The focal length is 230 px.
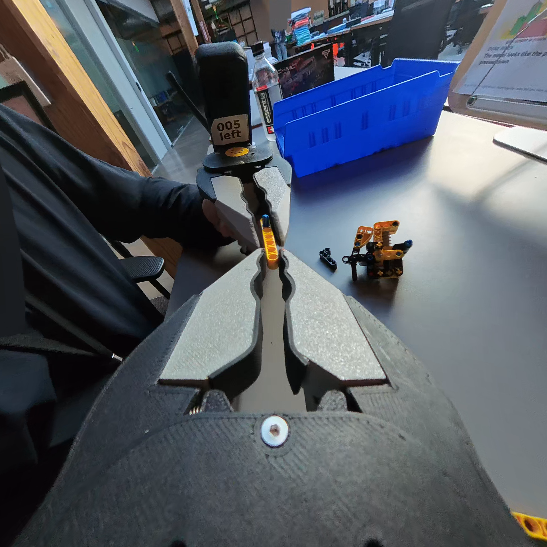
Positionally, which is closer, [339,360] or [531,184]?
[339,360]

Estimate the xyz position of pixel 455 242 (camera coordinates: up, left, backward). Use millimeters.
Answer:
(34, -198, -250)

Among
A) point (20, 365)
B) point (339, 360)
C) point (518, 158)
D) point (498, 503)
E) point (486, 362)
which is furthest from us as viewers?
point (518, 158)

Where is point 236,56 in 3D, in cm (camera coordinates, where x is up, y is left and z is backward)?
(17.8, 3.0, -18.8)

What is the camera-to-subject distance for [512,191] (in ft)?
0.913

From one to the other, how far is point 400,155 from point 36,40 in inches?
42.64

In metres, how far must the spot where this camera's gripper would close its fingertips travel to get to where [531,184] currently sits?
0.350

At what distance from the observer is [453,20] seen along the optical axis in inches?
123.99

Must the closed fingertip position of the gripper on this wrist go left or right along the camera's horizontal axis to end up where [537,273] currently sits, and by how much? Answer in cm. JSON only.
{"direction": "right", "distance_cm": 23.4}

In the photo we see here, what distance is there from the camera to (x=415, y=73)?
1.472 feet

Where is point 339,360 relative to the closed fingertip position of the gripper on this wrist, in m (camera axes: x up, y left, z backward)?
(-0.040, -0.020, 0.083)

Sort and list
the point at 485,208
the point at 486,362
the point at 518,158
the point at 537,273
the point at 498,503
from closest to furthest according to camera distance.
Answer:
the point at 498,503, the point at 486,362, the point at 537,273, the point at 485,208, the point at 518,158

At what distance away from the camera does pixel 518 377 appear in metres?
0.157

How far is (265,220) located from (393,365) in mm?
127

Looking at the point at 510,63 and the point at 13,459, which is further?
the point at 510,63

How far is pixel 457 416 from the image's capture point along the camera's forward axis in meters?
0.057

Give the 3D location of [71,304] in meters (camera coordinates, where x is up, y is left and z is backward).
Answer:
(-0.037, 0.238, -0.270)

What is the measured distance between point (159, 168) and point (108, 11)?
2766 millimetres

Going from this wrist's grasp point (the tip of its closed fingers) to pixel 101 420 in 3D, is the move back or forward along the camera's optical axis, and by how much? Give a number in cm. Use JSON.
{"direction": "back", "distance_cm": 9.8}

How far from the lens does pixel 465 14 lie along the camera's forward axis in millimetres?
3091

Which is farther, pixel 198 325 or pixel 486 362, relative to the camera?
pixel 486 362

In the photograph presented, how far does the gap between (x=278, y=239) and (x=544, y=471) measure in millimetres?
202

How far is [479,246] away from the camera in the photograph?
9.38 inches

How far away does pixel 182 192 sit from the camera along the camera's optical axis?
38.0 centimetres

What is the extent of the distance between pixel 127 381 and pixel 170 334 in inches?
0.70

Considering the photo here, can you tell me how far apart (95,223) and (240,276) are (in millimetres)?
404

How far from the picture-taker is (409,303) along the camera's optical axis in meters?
0.217
